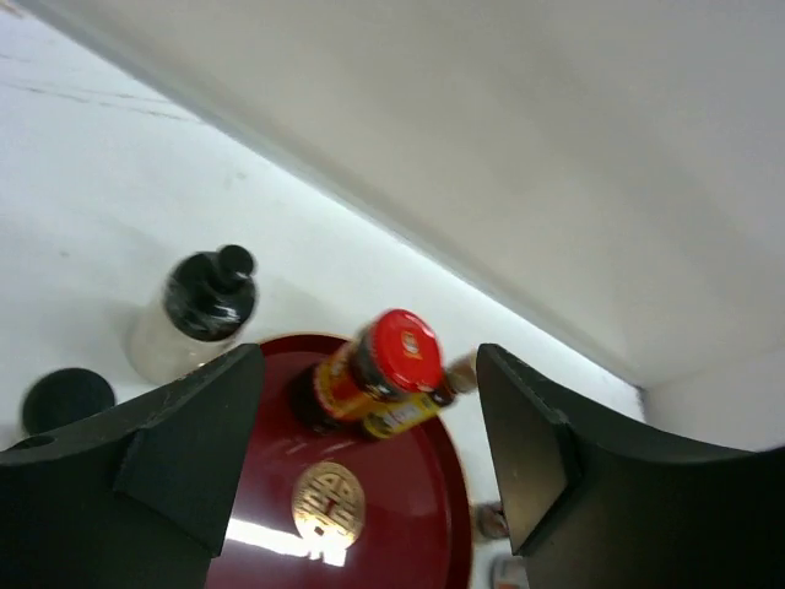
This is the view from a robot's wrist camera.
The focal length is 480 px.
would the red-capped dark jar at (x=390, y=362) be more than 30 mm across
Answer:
yes
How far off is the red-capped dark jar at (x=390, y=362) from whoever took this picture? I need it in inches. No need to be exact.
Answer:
I'd say 13 in.
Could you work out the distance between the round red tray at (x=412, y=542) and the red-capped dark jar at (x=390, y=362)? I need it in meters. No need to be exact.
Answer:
The distance is about 0.21 m.
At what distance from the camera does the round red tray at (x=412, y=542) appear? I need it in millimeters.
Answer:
About 436 mm from the camera.
